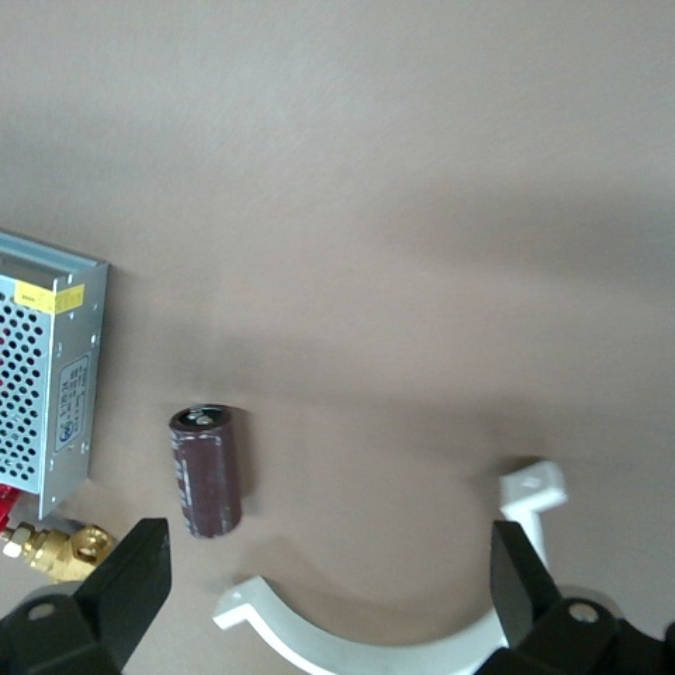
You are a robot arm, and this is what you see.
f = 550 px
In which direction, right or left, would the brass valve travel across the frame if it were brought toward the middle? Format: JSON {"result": "right"}
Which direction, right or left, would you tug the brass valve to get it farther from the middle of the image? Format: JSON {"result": "left"}
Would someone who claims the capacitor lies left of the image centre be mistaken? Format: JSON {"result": "no"}
